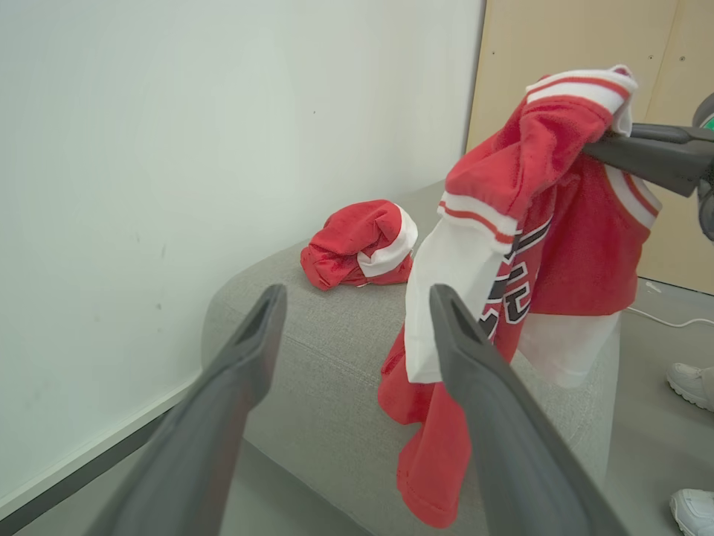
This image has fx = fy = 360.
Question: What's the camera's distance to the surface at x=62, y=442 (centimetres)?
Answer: 53.7

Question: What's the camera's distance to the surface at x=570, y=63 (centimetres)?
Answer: 125.3

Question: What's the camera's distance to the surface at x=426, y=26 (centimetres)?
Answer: 108.9

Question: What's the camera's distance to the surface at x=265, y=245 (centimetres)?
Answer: 79.7

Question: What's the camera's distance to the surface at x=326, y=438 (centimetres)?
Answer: 43.3

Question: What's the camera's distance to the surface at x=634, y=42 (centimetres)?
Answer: 117.0

